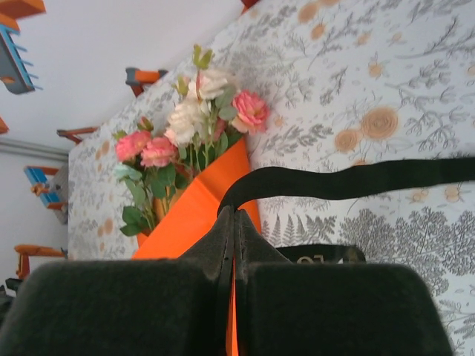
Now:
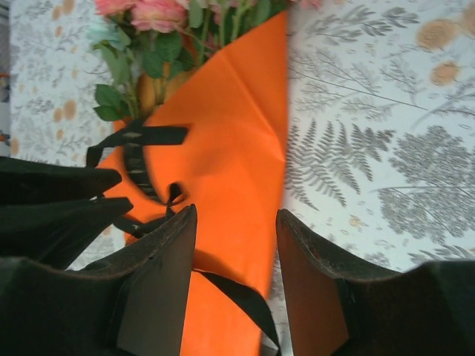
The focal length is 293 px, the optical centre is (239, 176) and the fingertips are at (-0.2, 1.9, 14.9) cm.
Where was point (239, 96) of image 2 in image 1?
[215, 206]
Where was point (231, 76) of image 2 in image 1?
[207, 193]
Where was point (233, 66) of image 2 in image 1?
[206, 186]
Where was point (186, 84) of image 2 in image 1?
[177, 203]
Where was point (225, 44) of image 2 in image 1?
[201, 170]
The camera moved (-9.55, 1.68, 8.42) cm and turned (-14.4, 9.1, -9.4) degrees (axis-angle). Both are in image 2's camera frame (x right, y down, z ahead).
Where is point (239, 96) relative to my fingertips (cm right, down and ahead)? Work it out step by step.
In image 1: (215, 206)
Lens distortion: small
Corrected for the turn = (215, 206) rotated by (14.4, -9.1, 9.4) degrees = (168, 123)
Disparity in x = 168 - 239 = -71 px
Pixels from centre = 168 - 239 = -71 px
Depth = (focal length * move right - pixels from centre * move ahead) / disparity = (293 * (-9.55) - (-71) * 8.42) / (-71) = (-2798.15 - (-597.82)) / (-71) = -2200.33 / (-71) = 31.0 cm
Right of the camera = (x - centre x) * depth / focal length = (239 - 239) * 31.0 / 293 = 0.0 cm
Down from the camera = (y - centre y) * depth / focal length = (96 - 176) * 31.0 / 293 = -8.5 cm
Offset = (right, down, depth) - fingertips = (0.0, -8.5, 31.0) - (-0.2, 1.9, 14.9) = (0.2, -10.4, 16.1) cm
If I closed now, would that point be between the fingertips? no
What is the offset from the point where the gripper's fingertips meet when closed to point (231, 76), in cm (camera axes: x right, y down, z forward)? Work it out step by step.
In image 1: (207, 193)
Lens distortion: small
Corrected for the turn = (207, 193) rotated by (14.4, -9.1, 9.4) degrees = (161, 108)
Disparity in x = 161 - 231 = -70 px
Pixels from centre = 161 - 239 = -78 px
Depth = (focal length * move right - pixels from centre * move ahead) / disparity = (293 * (-9.55) - (-78) * 8.42) / (-70) = (-2798.15 - (-656.76)) / (-70) = -2141.39 / (-70) = 30.6 cm
Right of the camera: about -0.7 cm
Down from the camera: about -10.6 cm
Offset = (right, down, depth) - fingertips = (-0.7, -10.6, 30.6) - (-0.2, 1.9, 14.9) = (-0.5, -12.5, 15.7) cm
If I closed now, would that point be between the fingertips? no
